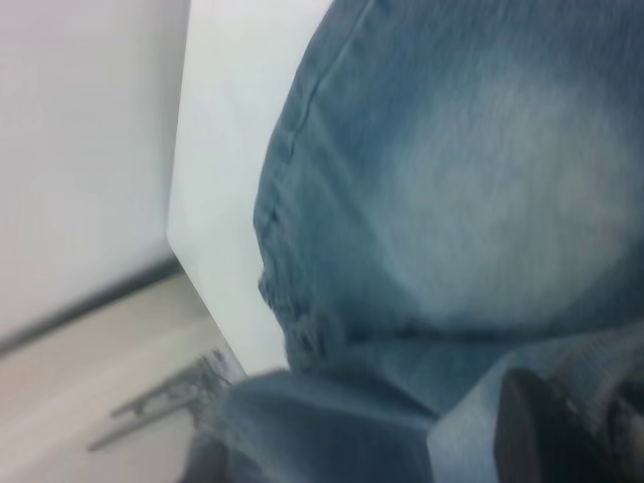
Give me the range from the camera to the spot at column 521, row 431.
0.104 meters.
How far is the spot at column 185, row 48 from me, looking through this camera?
Roughly 0.495 meters from the viewpoint.
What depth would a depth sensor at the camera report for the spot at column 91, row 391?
1.002 meters or so.
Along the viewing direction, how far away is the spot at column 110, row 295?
I'd estimate 1.001 meters.
